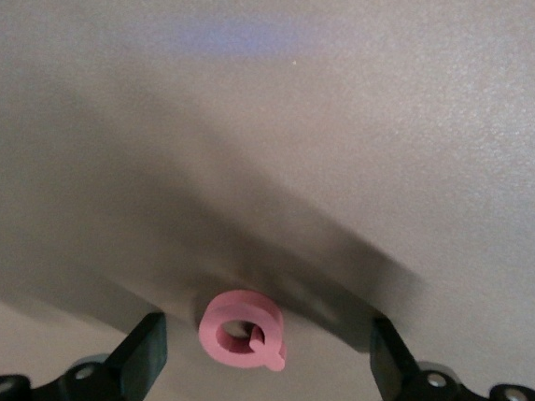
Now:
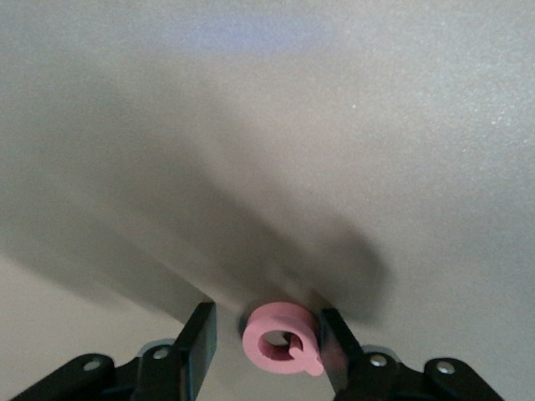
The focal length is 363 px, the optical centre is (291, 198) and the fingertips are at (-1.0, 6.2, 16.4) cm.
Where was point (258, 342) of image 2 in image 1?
[215, 333]
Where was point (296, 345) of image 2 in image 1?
[257, 337]
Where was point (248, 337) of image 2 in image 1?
[205, 327]
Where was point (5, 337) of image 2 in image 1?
out of view
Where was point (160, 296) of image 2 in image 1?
[101, 309]
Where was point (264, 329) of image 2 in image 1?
[223, 319]
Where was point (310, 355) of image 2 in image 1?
[271, 349]
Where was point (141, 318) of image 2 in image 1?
[79, 329]
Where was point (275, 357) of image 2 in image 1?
[234, 350]
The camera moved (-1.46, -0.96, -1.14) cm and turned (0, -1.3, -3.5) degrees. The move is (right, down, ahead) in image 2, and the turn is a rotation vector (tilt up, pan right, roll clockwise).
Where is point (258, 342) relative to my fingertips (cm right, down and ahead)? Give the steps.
Match in image 1: (215, 333)
Lens distortion: small
Without the rotation = (215, 333) rotated by (0, 1.3, 3.5) degrees = (216, 328)
Shift in x = 216 − 258 = -42 px
Pixels from centre = 216 − 291 = -75 px
Depth = (focal length × move right − pixels from centre × move ahead) / shift = (363 × (-1.46) − (-75) × (-1.14)) / (-42) = (-529.98 − 85.5) / (-42) = -615.48 / (-42) = 14.7 cm
Right of the camera = (x − centre x) × depth / focal length = (258 − 291) × 14.7 / 363 = -1.3 cm
Down from the camera = (y − centre y) × depth / focal length = (342 − 198) × 14.7 / 363 = 5.8 cm
From the fingertips = (right, down, depth) − fingertips = (-1.3, 5.8, 14.7) − (-1.0, 6.2, 16.4) = (-0.3, -0.4, -1.7) cm
Between the fingers? yes
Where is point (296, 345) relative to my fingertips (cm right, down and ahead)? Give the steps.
Match in image 1: (257, 337)
Lens distortion: small
Without the rotation = (257, 337) rotated by (0, 1.3, 3.5) degrees = (257, 335)
Shift in x = 257 − 296 = -39 px
Pixels from centre = 257 − 291 = -34 px
Depth = (focal length × move right − pixels from centre × move ahead) / shift = (363 × (-1.46) − (-34) × (-1.14)) / (-39) = (-529.98 − 38.76) / (-39) = -568.74 / (-39) = 14.6 cm
Right of the camera = (x − centre x) × depth / focal length = (296 − 291) × 14.6 / 363 = 0.2 cm
Down from the camera = (y − centre y) × depth / focal length = (345 − 198) × 14.6 / 363 = 5.9 cm
From the fingertips = (right, down, depth) − fingertips = (0.2, 5.9, 14.6) − (-1.0, 6.2, 16.4) = (1.2, -0.3, -1.8) cm
Between the fingers? yes
